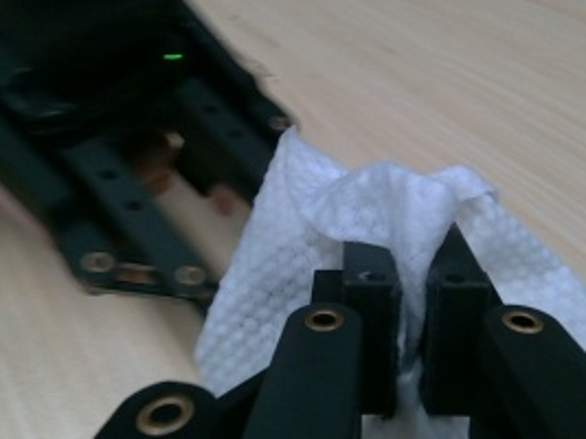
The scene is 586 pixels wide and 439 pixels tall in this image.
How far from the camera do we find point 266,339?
0.347ft

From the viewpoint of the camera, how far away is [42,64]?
0.399 ft

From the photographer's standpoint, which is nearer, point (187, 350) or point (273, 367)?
point (273, 367)

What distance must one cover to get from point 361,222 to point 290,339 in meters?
0.033

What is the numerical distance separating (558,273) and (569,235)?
12.9cm

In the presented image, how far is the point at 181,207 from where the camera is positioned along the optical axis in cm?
22.8

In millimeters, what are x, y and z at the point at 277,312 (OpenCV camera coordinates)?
(-3, 20, 103)

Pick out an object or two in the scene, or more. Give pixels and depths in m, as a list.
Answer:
- bunched wipe (376, 198): 0.091 m

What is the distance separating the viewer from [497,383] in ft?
0.198

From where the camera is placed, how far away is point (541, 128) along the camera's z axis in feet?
0.824

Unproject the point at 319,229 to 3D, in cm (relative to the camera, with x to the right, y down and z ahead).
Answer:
(0.6, 0.2, 9.6)

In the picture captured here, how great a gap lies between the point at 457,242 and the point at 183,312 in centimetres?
13.2

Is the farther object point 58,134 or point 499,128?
point 499,128

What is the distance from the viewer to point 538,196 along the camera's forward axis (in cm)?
21.9

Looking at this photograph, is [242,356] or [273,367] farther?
[242,356]

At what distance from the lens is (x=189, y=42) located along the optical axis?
15.0cm

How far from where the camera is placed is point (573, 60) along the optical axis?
0.967ft

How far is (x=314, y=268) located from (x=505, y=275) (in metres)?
0.040
